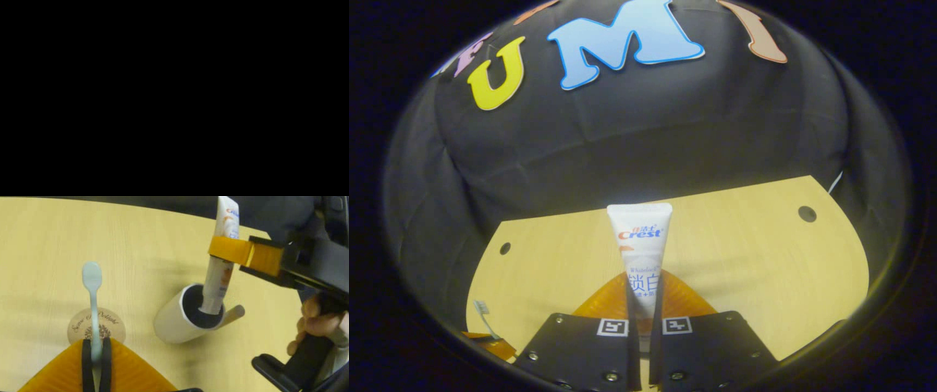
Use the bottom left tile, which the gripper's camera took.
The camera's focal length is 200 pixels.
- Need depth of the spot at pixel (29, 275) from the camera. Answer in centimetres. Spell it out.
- twenty-nine centimetres
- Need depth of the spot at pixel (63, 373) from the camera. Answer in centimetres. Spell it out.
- nine centimetres
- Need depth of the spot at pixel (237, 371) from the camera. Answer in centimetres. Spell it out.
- thirty-nine centimetres
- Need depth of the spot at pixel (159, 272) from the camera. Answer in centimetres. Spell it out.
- forty-three centimetres
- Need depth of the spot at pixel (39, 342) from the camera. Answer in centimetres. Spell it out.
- twenty-five centimetres
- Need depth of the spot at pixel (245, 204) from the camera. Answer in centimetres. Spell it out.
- seventy-four centimetres
